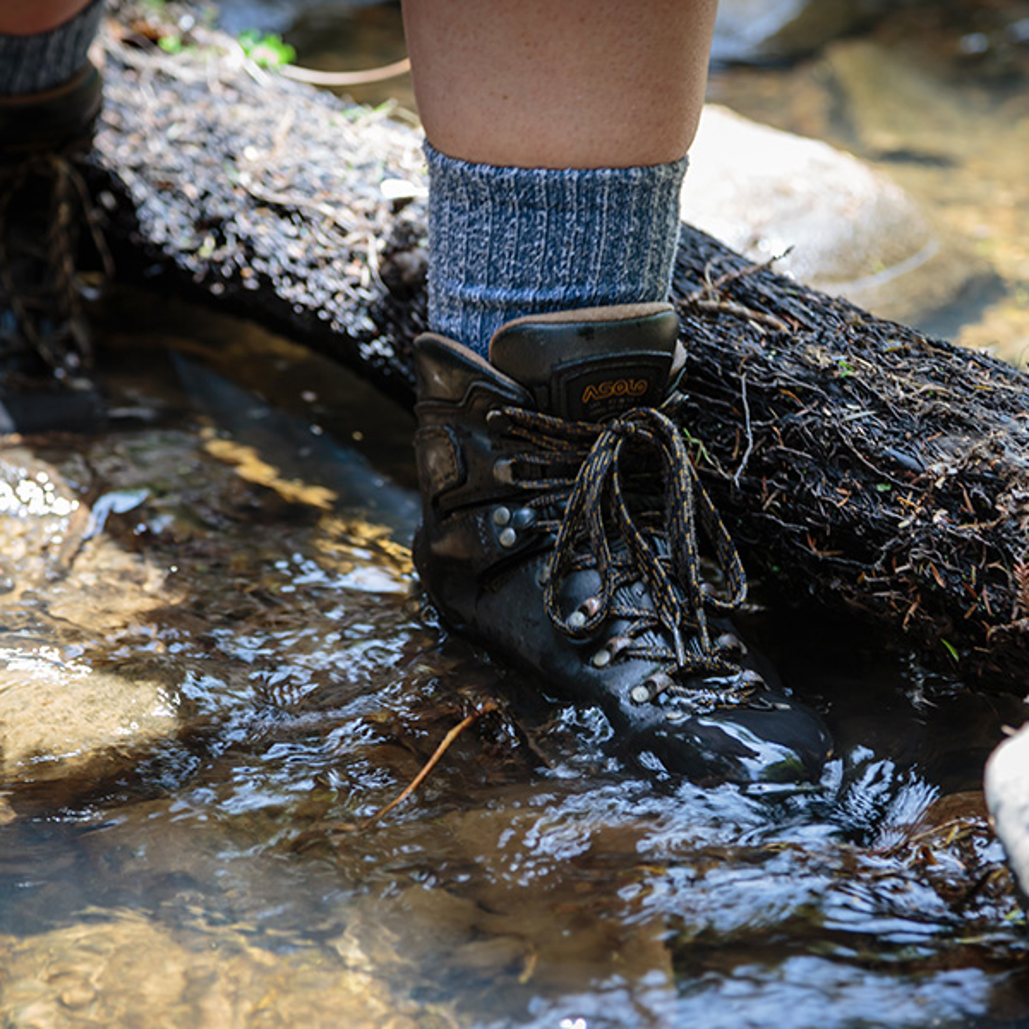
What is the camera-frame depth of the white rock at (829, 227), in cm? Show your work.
Edges: (691, 146), (979, 274)
True size across the view: about 17.6 cm
Size in pixels = sqrt((979 - 691)^2 + (274 - 146)^2) = 315 px
Focal length: about 3720 px
Distance = focal length * true size / size in pixels = 3720 * 17.6 / 315 = 207.8 cm
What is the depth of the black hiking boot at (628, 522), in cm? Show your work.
Edges: (531, 315), (700, 778)
True size across the view: about 18.2 cm
Size in pixels = sqrt((700 - 531)^2 + (778 - 315)^2) = 493 px
Distance = focal length * true size / size in pixels = 3720 * 18.2 / 493 = 137.3 cm
